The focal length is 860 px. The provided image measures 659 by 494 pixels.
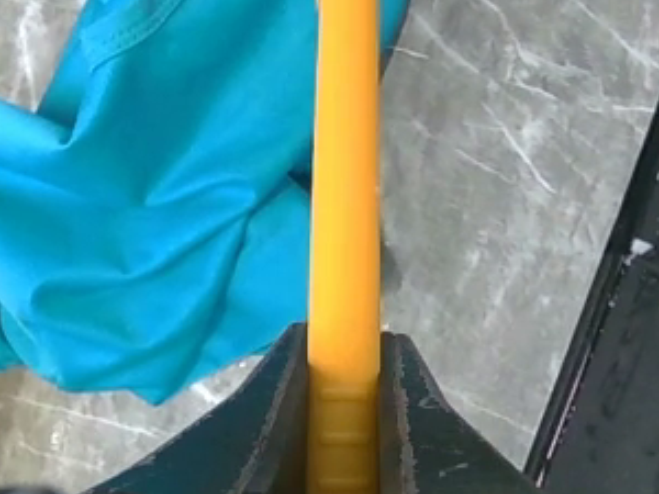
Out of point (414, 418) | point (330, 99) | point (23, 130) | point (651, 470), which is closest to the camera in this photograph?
point (414, 418)

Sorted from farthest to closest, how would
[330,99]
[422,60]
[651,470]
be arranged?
1. [422,60]
2. [651,470]
3. [330,99]

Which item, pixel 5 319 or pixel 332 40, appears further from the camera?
pixel 5 319

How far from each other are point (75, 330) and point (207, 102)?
10.9 centimetres

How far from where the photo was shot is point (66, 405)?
0.43 meters

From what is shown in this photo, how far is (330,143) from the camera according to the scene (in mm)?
136

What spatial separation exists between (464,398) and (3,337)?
0.21 metres

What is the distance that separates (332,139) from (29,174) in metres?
0.25

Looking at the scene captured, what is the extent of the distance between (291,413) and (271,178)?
0.27 meters

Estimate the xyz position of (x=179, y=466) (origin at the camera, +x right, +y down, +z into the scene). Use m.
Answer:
(-0.015, 0.022, 0.087)

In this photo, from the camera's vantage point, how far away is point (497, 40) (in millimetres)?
394

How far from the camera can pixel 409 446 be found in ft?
0.30

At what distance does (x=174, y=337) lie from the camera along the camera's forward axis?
1.238 ft

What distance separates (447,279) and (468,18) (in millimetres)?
122

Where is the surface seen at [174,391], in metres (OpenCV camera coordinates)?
(-0.071, 0.067, 0.406)

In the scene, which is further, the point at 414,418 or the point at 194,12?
the point at 194,12

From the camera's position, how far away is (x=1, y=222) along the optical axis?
36.0 centimetres

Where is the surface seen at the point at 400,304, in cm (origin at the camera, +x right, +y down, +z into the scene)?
(3.3, 2.6, 39.6)

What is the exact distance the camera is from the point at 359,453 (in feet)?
0.37

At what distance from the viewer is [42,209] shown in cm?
36.3

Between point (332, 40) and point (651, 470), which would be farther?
point (651, 470)

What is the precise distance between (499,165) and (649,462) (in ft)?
0.48

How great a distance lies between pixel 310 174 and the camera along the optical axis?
1.280 ft
